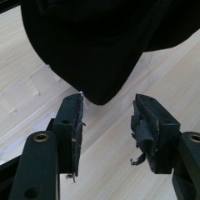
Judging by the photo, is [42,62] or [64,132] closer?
[64,132]

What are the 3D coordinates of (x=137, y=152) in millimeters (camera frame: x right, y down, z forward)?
(48, 67, 235)

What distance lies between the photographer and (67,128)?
0.07 metres

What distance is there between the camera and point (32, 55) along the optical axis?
0.35 meters

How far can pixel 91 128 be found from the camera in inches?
10.04

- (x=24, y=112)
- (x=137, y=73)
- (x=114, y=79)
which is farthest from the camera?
(x=137, y=73)

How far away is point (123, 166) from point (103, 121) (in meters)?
0.07

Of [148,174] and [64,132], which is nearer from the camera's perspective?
[64,132]

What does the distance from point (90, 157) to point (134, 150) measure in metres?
0.06

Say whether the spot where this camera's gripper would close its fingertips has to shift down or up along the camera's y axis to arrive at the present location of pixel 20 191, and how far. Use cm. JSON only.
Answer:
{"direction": "down", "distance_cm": 1.7}

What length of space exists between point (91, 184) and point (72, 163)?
153mm

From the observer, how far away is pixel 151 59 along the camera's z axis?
334 millimetres

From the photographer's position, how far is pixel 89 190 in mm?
209

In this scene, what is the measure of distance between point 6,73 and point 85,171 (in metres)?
0.23

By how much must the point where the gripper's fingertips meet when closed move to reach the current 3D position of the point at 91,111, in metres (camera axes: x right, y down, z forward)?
(-0.019, 0.009, 0.157)

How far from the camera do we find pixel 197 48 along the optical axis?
0.35m

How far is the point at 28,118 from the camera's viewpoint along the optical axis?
25.8cm

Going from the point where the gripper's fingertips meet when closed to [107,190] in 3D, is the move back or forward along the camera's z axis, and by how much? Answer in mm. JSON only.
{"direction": "forward", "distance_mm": 95}

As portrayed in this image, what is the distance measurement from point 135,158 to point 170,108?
96mm

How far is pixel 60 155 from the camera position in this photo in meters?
0.08

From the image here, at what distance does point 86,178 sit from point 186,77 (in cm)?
22.8

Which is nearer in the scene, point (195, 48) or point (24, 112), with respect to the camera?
point (24, 112)

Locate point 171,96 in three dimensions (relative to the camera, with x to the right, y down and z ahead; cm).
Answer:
(11.0, -0.4, 28.5)

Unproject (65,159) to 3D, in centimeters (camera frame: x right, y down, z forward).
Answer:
(-1.5, 2.6, 7.7)

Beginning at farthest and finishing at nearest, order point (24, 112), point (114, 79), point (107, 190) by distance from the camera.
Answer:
point (24, 112), point (107, 190), point (114, 79)

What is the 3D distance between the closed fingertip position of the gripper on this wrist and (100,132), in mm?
143

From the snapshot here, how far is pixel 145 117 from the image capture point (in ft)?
0.32
